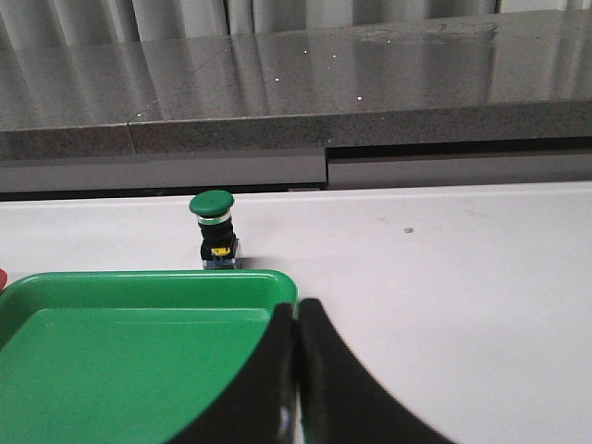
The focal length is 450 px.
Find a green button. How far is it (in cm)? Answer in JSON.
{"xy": [210, 203], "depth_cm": 38.6}
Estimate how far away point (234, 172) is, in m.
0.564
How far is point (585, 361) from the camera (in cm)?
31.0
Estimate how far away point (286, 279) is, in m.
0.371
